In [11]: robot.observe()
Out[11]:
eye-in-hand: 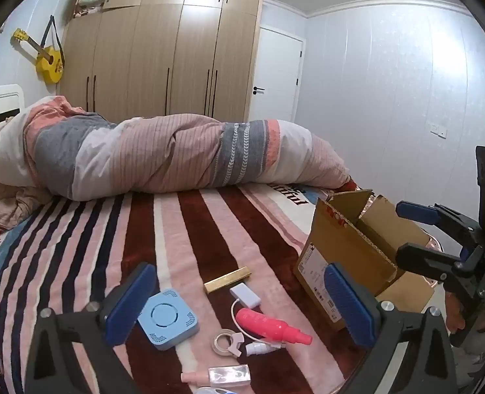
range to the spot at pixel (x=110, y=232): 41 centimeters
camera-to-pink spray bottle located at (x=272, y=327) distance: 22 centimeters
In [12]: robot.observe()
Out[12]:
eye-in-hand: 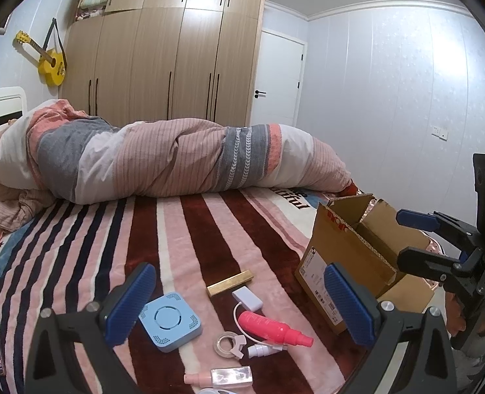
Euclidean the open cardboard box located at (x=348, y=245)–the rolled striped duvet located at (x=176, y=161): 49 centimeters
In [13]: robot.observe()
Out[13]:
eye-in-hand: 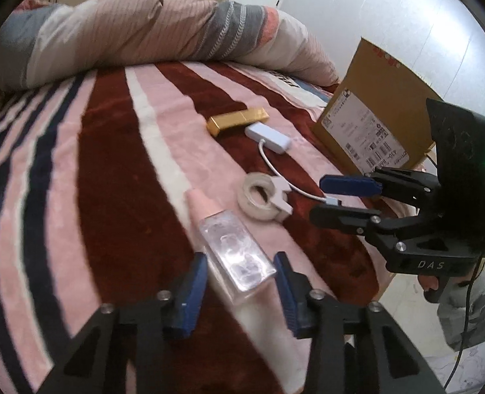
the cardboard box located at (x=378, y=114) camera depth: 19 centimeters
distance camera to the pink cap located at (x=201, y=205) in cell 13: 14 centimeters
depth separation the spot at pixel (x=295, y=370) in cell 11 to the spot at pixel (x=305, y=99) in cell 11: 244 centimeters
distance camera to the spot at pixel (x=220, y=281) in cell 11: 32 centimeters
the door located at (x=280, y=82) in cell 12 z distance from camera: 258 centimeters
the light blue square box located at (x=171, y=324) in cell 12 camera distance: 23 centimeters
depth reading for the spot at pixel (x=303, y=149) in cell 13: 25 centimeters
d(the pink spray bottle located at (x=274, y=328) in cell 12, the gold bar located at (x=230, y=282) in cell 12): 12 centimeters
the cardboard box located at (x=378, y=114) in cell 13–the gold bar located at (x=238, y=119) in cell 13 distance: 18 centimeters
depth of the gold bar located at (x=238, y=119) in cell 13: 23 centimeters
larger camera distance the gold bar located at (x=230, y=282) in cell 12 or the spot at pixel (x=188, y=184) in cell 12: The spot at pixel (x=188, y=184) in cell 12
